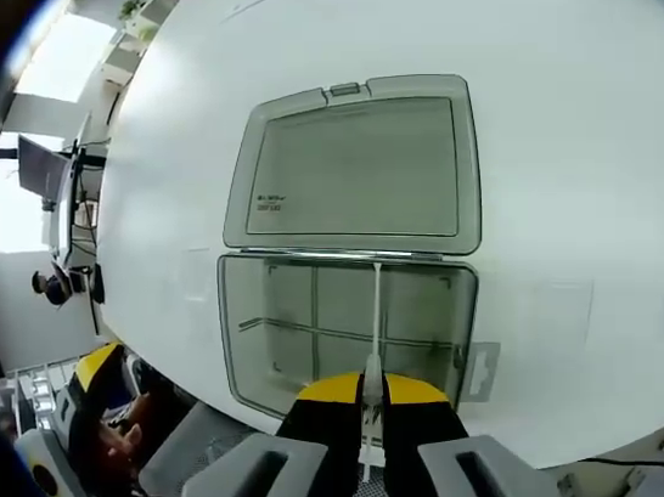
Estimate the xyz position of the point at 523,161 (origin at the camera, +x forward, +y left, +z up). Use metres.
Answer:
(0.130, -0.126, 0.062)

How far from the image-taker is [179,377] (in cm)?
28.5

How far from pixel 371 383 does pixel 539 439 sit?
177 millimetres

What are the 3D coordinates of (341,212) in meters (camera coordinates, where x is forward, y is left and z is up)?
(0.159, -0.006, 0.023)

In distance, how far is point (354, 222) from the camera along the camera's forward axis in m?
0.154

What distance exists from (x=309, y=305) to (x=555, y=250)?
0.183 metres

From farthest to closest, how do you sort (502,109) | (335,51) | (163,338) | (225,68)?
(163,338) → (225,68) → (335,51) → (502,109)

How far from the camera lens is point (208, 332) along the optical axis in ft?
0.809

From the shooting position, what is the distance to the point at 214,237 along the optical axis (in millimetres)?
238

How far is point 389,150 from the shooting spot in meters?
0.151

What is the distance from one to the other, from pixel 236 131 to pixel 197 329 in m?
0.217

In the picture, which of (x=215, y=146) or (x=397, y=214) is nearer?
(x=397, y=214)

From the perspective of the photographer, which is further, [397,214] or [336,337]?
[336,337]

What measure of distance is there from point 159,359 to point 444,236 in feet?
1.370

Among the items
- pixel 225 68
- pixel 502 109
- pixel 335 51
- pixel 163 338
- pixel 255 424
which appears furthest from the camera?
pixel 163 338

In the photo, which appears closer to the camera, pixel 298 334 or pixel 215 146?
pixel 298 334

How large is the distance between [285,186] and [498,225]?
0.480 ft

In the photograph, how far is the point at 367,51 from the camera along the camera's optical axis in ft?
0.572

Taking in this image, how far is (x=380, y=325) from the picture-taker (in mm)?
170

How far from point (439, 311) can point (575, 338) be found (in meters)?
0.111

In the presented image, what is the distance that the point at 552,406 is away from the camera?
0.112m

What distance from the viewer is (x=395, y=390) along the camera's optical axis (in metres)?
0.087

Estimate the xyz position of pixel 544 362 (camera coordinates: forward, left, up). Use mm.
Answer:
(121, -147, -80)
